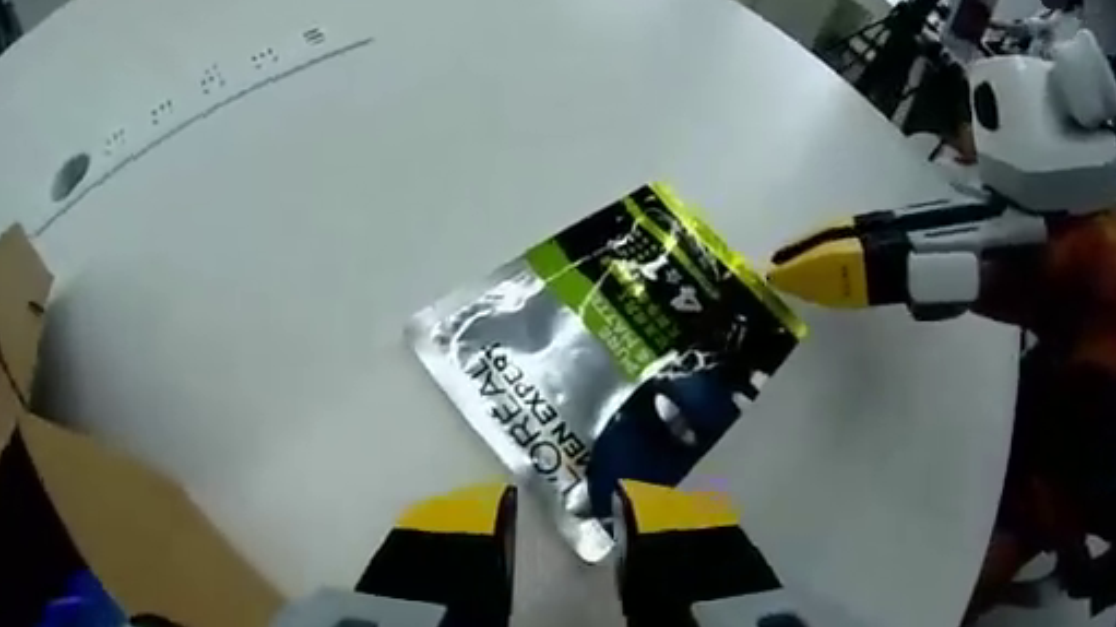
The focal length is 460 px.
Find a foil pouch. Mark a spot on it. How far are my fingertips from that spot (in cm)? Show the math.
Where the fingertips would meet: at (560, 460), depth: about 12.4 cm
Foil pouch: at (608, 352), depth: about 19.7 cm
Forward = object depth - fingertip depth = 19.7 - 12.4 = 7.3 cm
Right of the fingertips: about 1.9 cm
Down from the fingertips: about -2.0 cm
Total distance = sqrt(forward^2 + right^2 + down^2) = sqrt(7.3^2 + 1.9^2 + (-2.0)^2) = 7.8 cm
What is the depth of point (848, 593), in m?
0.16
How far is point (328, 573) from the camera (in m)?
0.13
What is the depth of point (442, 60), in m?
0.28
